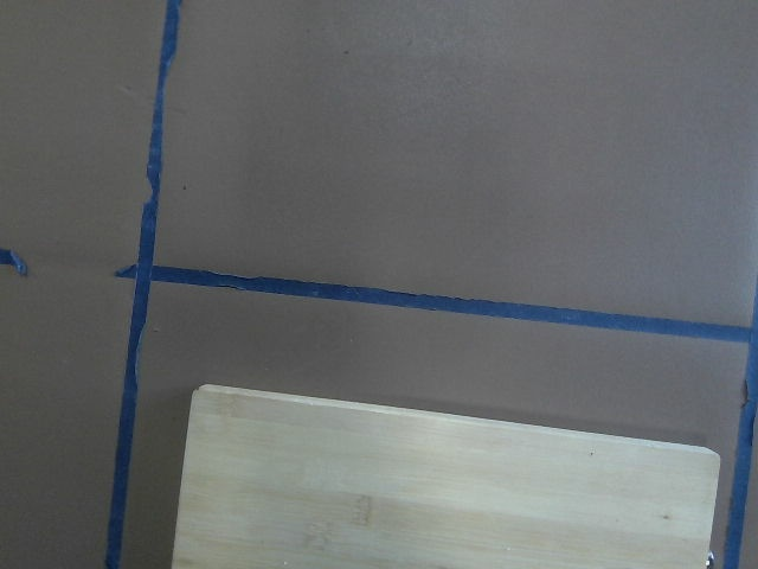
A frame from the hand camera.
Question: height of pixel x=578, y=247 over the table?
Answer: 0cm.

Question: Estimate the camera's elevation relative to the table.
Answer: 36cm.

